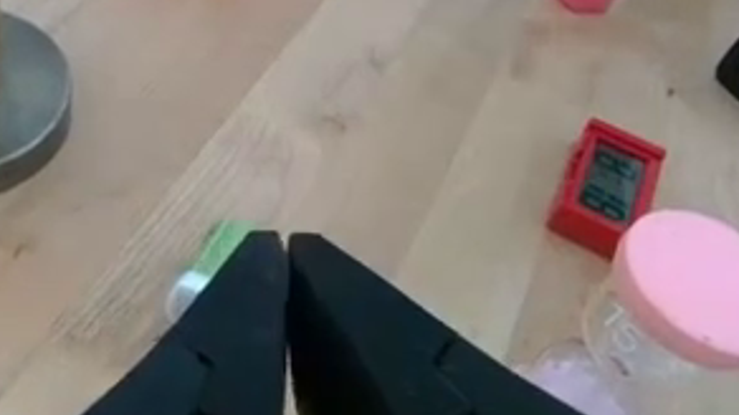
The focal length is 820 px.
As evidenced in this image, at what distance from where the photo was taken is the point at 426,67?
41.1 cm

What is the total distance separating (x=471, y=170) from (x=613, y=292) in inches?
5.75

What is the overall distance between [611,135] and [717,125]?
8.2cm

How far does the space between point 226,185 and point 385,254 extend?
0.07 metres

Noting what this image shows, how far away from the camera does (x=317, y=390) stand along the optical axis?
0.09 m

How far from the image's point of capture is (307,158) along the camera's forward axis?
353 millimetres

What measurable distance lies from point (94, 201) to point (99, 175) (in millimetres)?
13

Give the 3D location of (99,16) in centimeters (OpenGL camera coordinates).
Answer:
(-12.8, 9.1, -37.2)

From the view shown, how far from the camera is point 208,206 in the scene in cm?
32.3

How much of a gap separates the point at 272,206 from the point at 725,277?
16.3 cm

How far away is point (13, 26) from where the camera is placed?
327 mm

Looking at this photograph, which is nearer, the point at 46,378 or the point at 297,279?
the point at 297,279

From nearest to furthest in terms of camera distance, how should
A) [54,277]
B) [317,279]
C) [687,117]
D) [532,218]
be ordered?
[317,279] → [54,277] → [532,218] → [687,117]

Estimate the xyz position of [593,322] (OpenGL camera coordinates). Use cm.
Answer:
(6.1, -3.1, -25.2)

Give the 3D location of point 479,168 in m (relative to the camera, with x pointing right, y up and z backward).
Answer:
(0.046, 0.018, -0.376)

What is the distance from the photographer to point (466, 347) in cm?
7.8

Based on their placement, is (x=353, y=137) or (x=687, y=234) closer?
(x=687, y=234)

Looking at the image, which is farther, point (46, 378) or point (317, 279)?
point (46, 378)

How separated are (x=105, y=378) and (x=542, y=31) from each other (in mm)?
298

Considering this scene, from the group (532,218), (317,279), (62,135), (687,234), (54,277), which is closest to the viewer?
(317,279)

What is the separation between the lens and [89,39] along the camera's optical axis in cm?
36.1

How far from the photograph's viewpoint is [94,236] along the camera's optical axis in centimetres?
29.8

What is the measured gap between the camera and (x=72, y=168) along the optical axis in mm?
315
